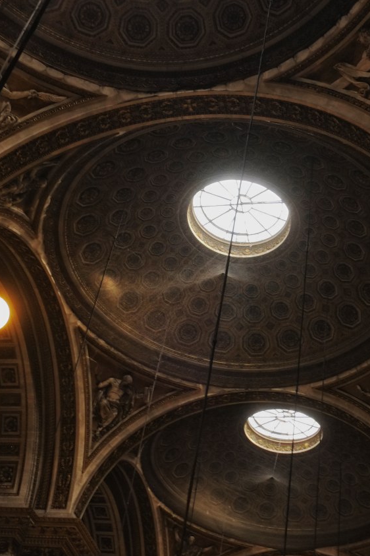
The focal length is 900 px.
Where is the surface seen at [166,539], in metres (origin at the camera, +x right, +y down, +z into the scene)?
(-0.44, 6.08, 20.84)

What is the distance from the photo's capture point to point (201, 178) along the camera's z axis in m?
15.3

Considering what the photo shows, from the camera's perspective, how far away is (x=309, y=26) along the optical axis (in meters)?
12.2

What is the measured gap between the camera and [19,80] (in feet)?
42.8

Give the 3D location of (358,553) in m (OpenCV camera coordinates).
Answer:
(4.07, 6.46, 20.89)

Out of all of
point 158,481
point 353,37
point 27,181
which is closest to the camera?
point 353,37

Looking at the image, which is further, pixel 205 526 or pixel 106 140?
pixel 205 526

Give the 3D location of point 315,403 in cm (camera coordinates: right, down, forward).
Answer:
(255, 246, 1747)

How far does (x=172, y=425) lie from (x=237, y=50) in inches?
355

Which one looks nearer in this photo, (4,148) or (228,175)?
(4,148)

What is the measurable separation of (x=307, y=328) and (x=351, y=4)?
718 centimetres

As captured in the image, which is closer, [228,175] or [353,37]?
[353,37]

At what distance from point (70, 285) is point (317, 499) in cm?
846

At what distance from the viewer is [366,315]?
1623 cm

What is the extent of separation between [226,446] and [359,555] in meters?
4.15

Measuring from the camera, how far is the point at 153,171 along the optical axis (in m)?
15.1

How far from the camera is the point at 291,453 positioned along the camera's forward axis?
1830 centimetres

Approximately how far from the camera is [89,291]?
16.5 m

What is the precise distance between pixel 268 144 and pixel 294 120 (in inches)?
62.2

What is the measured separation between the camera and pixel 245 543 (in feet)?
70.8

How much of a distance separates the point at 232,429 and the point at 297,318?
12.6 feet

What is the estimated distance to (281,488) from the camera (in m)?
21.2

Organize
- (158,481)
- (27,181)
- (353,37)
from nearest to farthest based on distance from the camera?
1. (353,37)
2. (27,181)
3. (158,481)
